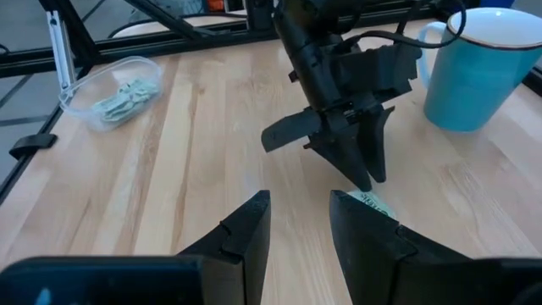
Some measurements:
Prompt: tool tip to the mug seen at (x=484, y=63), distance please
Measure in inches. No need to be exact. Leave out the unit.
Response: 11

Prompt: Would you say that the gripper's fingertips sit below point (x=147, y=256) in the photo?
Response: no

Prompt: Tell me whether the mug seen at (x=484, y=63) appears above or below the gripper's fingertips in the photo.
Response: above

